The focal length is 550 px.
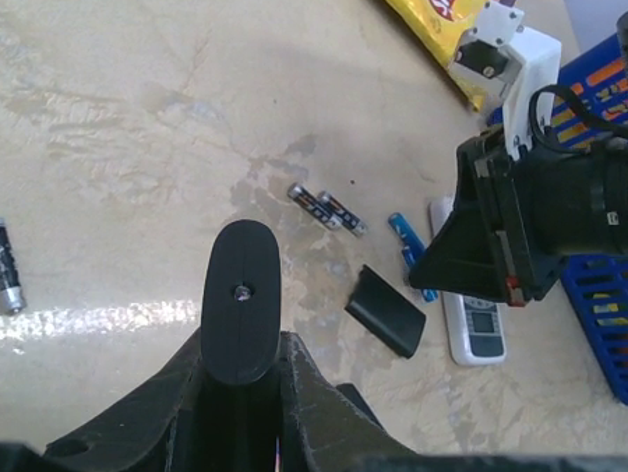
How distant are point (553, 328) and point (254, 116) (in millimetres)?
355

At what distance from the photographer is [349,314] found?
36.5cm

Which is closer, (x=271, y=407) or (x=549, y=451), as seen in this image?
(x=271, y=407)

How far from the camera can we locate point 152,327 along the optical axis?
0.900 feet

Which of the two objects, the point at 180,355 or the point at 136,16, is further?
the point at 136,16

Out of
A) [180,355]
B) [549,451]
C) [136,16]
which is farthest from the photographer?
[549,451]

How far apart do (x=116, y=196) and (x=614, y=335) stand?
19.17 inches

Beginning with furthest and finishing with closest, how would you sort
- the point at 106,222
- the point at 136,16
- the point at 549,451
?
the point at 549,451 → the point at 136,16 → the point at 106,222

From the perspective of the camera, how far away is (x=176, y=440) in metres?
0.083

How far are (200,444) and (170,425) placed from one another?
0.084 feet

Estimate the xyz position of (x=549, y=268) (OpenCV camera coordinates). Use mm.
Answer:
(135, 19, 320)

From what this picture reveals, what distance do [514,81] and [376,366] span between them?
19.5 centimetres

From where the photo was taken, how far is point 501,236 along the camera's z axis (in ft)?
1.034

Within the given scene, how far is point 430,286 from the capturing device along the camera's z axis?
0.384 metres

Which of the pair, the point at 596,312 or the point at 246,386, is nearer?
the point at 246,386

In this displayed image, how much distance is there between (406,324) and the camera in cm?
38.5

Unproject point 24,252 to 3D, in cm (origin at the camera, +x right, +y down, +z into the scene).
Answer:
(-13.5, 0.7, 24.5)

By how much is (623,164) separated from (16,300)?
0.967 ft

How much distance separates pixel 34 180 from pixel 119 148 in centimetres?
5.0

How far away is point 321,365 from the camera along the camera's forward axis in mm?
338

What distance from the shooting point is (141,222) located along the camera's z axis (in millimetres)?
287

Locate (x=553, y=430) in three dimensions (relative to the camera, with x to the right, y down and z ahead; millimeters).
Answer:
(208, 170, 480)

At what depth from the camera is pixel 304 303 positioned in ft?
1.125
